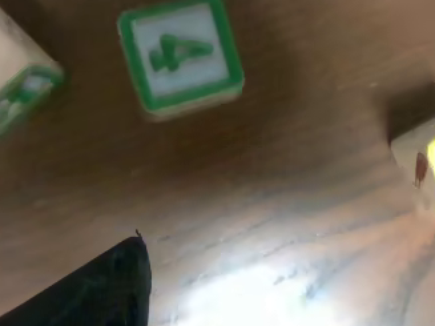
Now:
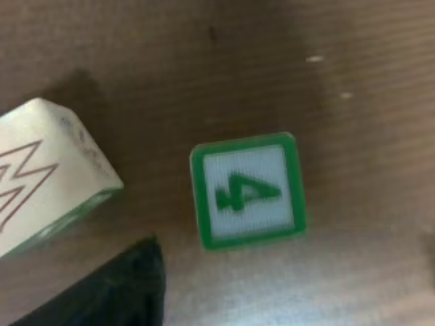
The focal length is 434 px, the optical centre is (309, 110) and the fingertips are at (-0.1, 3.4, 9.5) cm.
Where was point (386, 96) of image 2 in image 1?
out of view
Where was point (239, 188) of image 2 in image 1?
[172, 49]
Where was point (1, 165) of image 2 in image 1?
out of view
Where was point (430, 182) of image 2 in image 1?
[369, 41]
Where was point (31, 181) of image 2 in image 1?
out of view
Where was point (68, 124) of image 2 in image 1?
out of view
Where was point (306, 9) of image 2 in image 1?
out of view
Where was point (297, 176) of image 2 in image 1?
[227, 31]
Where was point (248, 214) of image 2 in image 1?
[184, 73]
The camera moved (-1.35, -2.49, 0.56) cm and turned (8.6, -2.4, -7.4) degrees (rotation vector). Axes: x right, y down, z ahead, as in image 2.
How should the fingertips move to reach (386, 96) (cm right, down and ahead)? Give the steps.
In image 1: out of view, so can't triangulate
Depth by eye ≈ 16.4 cm
Right of the camera = (x − centre x) × depth ÷ focal length = (386 − 309) × 16.4 ÷ 434 = 2.9 cm
Down from the camera = (y − centre y) × depth ÷ focal length = (96 − 110) × 16.4 ÷ 434 = -0.5 cm
Offset = (right, down, depth) − fingertips = (2.9, -0.5, 16.4) − (-0.1, 3.4, 9.5) = (3.0, -3.9, 6.9) cm
Between the fingers? no
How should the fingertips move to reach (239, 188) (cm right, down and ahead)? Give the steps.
In image 1: (172, 49)
Lens distortion: small
With the camera's turn undone = (172, 49) rotated by (-8.6, 2.4, 7.4) degrees = (198, 99)
Disparity in y = 99 − 188 = -89 px
Pixels from centre = 99 − 110 = -11 px
Depth = (focal length × move down − pixels from centre × move ahead) ÷ disparity = (434 × (-2.49) − (-11) × 0.56) ÷ (-89) = (-1080.66 − (-6.16)) ÷ (-89) = -1074.5 ÷ (-89) = 12.1 cm
Right of the camera = (x − centre x) × depth ÷ focal length = (239 − 309) × 12.1 ÷ 434 = -2.0 cm
Down from the camera = (y − centre y) × depth ÷ focal length = (188 − 110) × 12.1 ÷ 434 = 2.2 cm
Offset = (right, down, depth) − fingertips = (-2.0, 2.2, 12.1) − (-0.1, 3.4, 9.5) = (-1.9, -1.2, 2.6) cm
Between the fingers? no
